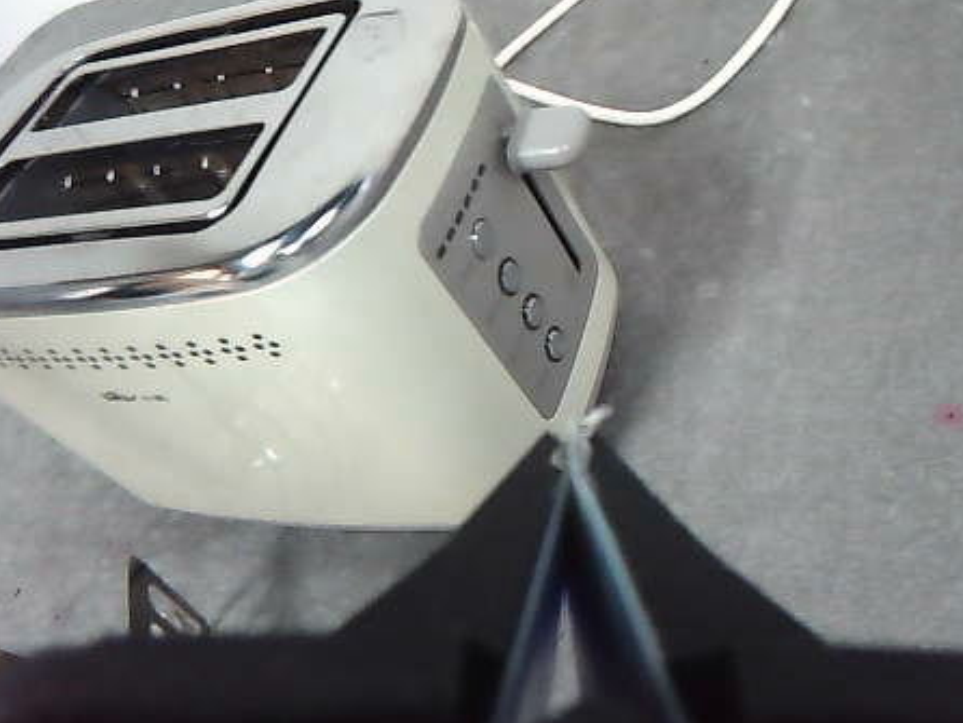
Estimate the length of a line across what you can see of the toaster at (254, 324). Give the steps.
Real span ~ 21.3 cm
Edges: (197, 14), (291, 521)
Span in pixels = sqrt((291 - 197)**2 + (521 - 14)**2) = 516 px
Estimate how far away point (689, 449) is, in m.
0.399
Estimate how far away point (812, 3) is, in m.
0.562
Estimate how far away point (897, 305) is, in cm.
40.6
